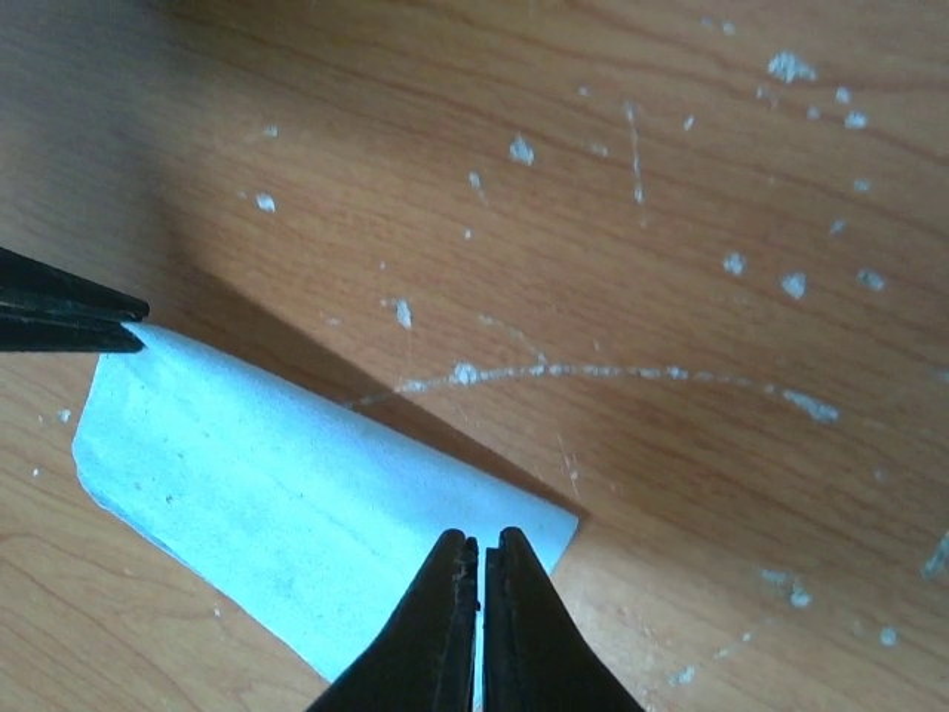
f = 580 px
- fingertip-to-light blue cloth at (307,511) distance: 0.066 m
